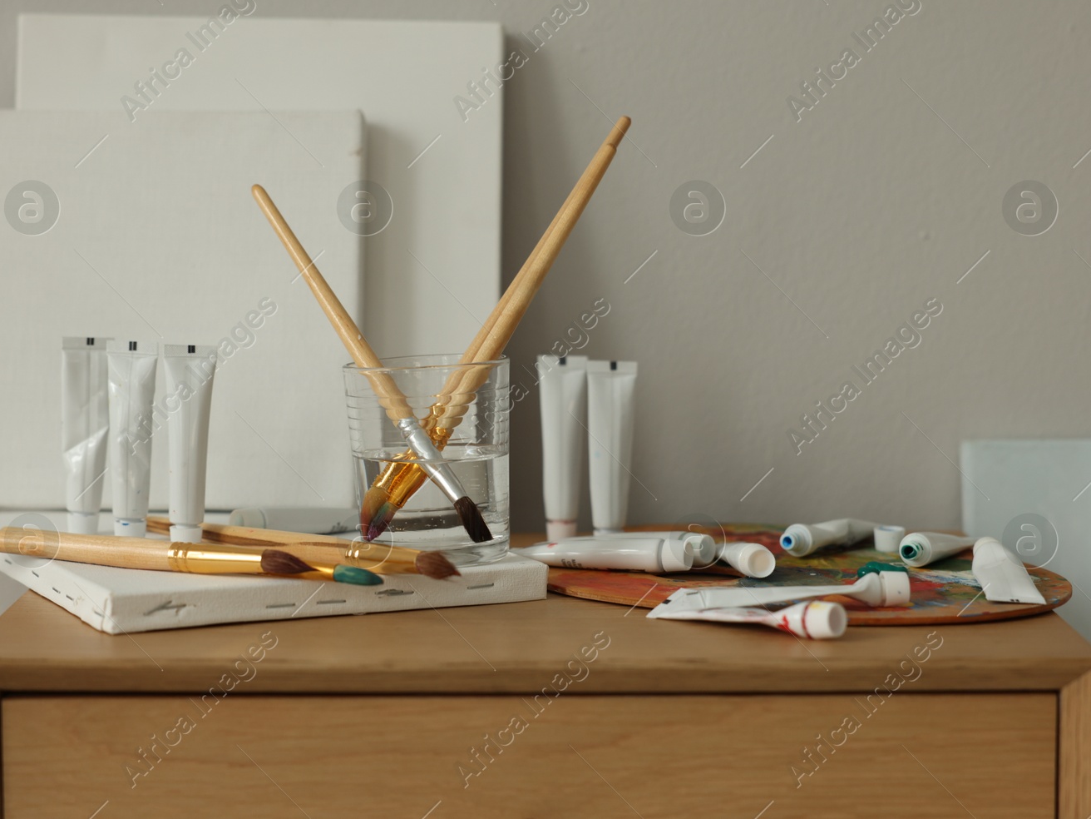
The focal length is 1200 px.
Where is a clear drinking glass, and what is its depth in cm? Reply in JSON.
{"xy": [455, 439], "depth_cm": 55.6}
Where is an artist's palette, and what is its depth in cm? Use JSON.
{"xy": [824, 568], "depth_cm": 59.6}
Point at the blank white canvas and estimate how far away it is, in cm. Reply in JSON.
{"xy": [328, 75], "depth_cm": 72.2}
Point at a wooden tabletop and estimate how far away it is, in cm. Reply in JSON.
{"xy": [522, 657], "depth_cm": 46.1}
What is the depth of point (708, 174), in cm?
75.1
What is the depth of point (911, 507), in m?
0.763
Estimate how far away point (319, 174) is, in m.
0.705
